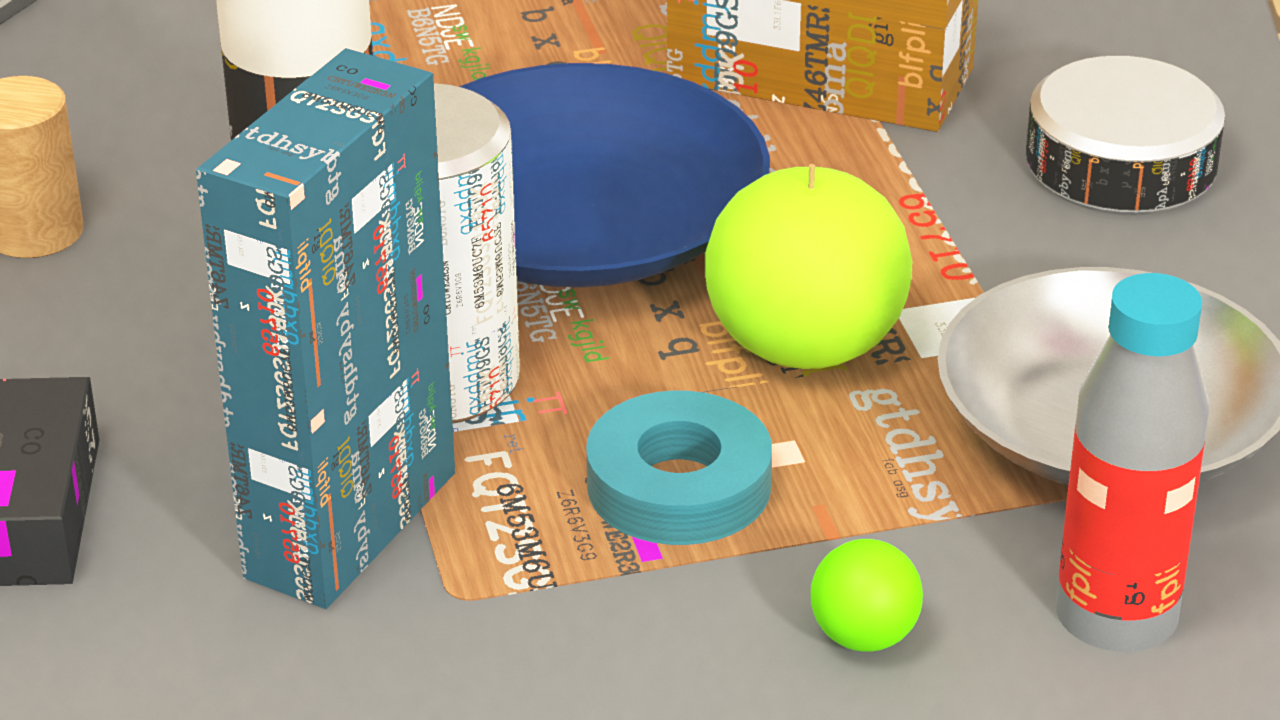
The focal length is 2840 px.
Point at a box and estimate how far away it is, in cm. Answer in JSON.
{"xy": [331, 321], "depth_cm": 97.3}
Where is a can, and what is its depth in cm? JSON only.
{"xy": [1124, 135], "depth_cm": 122.6}
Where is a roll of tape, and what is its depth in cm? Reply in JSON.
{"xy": [679, 496], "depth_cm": 105.3}
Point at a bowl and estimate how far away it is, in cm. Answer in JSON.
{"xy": [617, 169], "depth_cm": 126.1}
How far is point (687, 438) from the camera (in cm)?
109.5
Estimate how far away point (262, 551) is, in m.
1.031
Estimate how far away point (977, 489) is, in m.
1.086
